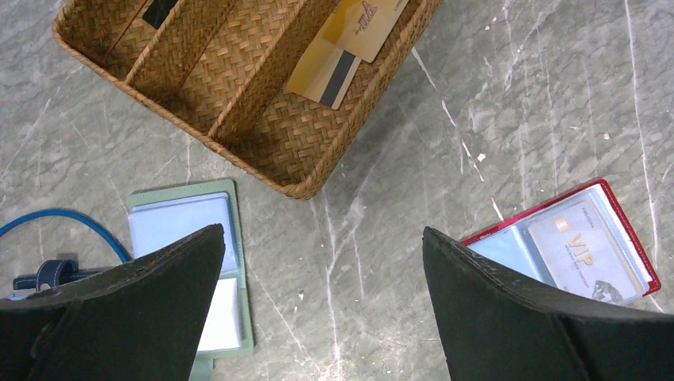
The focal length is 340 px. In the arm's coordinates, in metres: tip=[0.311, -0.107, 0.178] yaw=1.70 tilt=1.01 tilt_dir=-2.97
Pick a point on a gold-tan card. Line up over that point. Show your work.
Gold-tan card: pixel (363, 19)
Going straight down, the gripper lands at: (341, 233)
Error right in the picture ≈ 0.019 m
Error up in the picture ≈ 0.199 m
Picture right, in the arm's axes = (cos(yaw), sin(yaw)) = (cos(1.70), sin(1.70)) = (-0.129, 0.992)
Picture up, in the arm's axes = (-sin(yaw), cos(yaw)) = (-0.992, -0.129)
Move = error right × picture right + error up × picture up = 0.019 × (-0.129, 0.992) + 0.199 × (-0.992, -0.129) = (-0.200, -0.007) m
Goal = tip + move = (0.311, -0.107) + (-0.200, -0.007) = (0.111, -0.114) m
Length of the move = √((-0.200)² + (-0.007)²) = 0.200 m
Lined up before the move (within 0.02 m)? 0.200 ≥ 0.02, so no
